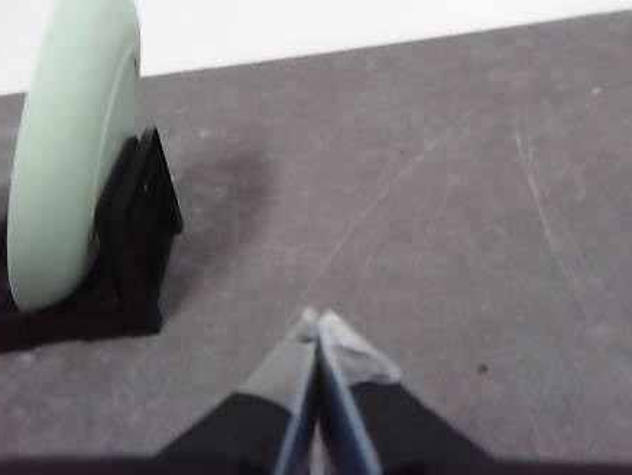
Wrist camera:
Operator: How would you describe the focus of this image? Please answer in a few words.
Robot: Soft and somewhat blurry
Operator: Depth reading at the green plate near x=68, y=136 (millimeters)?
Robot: 285 mm
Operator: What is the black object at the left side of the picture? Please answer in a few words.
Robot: A black rack or stand
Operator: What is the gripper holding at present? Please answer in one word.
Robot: Nothing
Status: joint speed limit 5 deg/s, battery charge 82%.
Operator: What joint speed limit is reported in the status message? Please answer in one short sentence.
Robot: The reported joint speed limit is 5 deg/s.
